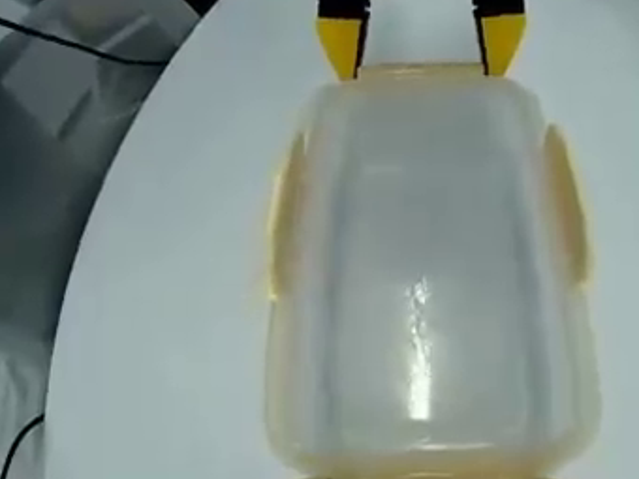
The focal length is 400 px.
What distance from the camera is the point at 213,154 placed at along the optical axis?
11.54 inches

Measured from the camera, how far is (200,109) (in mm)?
331

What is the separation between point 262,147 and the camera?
0.282 meters

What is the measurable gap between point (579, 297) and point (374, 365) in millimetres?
114

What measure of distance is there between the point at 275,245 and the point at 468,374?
131 millimetres

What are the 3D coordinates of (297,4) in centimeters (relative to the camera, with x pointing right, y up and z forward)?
(-4.2, 27.0, 40.4)

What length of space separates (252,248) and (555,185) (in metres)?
0.186

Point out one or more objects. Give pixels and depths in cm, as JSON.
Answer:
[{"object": "container", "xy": [429, 275], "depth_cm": 18.4}]

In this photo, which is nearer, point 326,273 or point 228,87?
point 326,273

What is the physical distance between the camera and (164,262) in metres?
0.254

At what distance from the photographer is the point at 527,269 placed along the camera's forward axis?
0.587 feet

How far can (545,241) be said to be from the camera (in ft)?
0.617

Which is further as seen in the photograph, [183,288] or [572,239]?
[183,288]

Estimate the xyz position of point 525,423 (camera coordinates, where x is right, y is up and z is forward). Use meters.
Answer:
(0.085, -0.078, 0.139)

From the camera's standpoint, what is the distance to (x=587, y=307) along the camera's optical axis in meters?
0.170

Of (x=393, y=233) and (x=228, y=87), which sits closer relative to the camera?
(x=393, y=233)

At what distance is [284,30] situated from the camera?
37.2cm

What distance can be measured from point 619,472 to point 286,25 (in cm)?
45.9
